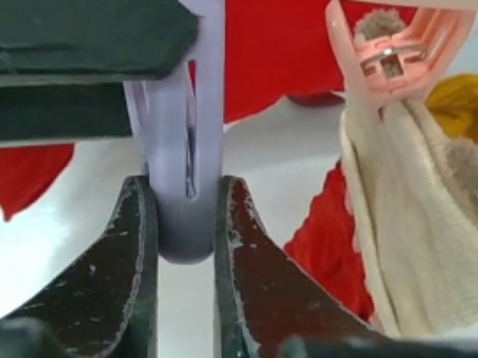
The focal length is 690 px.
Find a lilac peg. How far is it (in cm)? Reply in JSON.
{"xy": [181, 123], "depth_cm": 13.6}
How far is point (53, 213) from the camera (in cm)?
49.0
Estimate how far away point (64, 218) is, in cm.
48.8
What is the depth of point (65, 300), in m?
0.082
